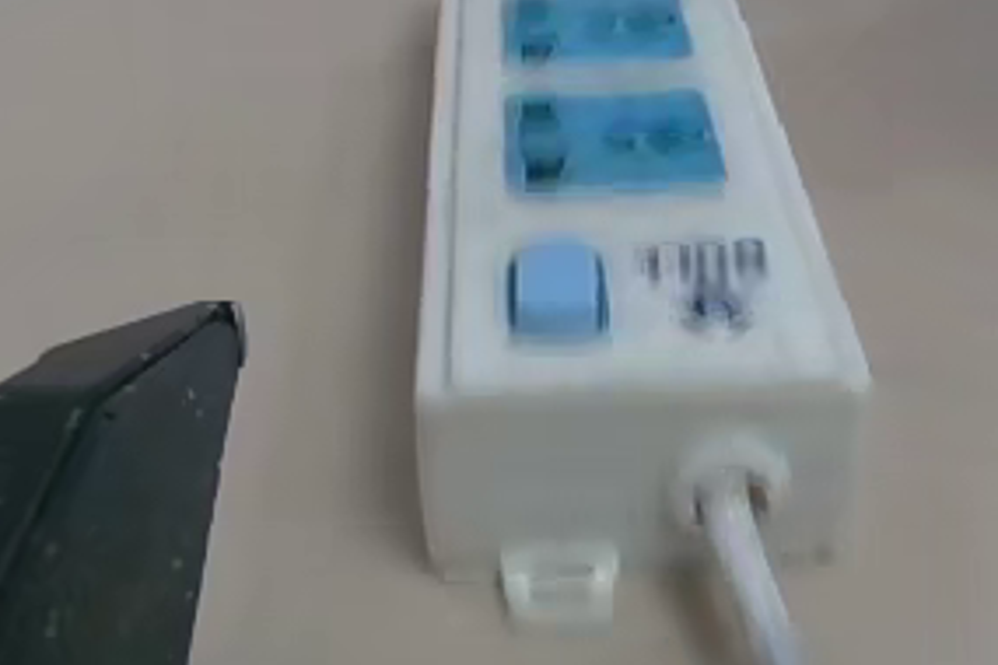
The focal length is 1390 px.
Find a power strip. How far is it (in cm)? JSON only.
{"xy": [639, 334], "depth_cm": 17.1}
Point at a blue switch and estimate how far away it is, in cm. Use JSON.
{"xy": [562, 306], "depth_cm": 16.9}
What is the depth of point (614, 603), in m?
0.183
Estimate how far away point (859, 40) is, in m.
0.320
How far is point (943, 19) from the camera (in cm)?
33.1
